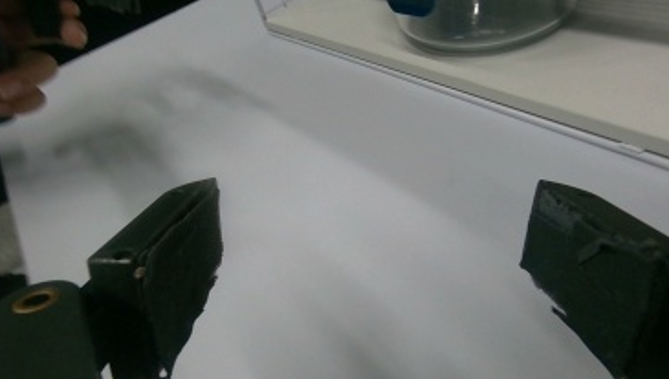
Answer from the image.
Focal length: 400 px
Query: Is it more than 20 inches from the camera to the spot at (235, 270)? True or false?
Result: False.
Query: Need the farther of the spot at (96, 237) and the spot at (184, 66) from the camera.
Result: spot at (184, 66)
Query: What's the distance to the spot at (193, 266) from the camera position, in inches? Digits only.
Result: 3.1
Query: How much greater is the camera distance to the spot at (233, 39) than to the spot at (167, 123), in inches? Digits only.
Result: 3.6
